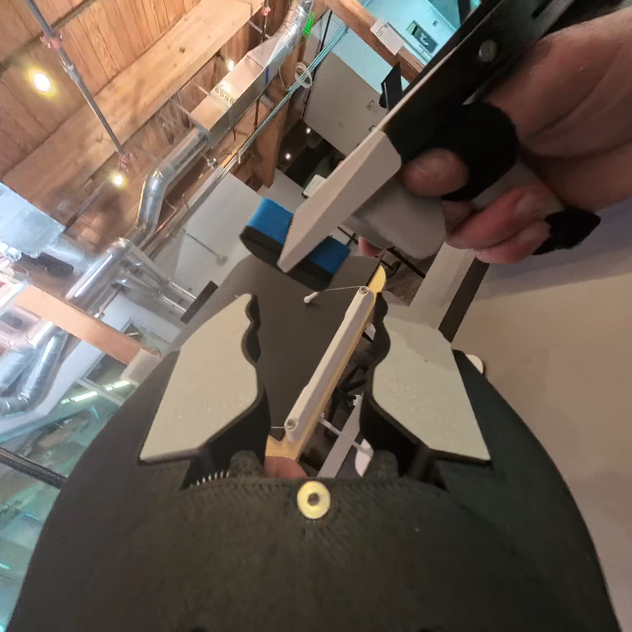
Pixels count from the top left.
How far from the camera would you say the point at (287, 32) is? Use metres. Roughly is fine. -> It's 3.31 m away.
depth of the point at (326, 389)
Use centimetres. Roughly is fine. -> It's about 31 cm away.
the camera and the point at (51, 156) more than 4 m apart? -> no
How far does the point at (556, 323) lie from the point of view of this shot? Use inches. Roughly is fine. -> About 12 in.
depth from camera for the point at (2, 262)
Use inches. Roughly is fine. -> Estimated at 73 in.
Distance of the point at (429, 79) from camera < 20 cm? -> yes
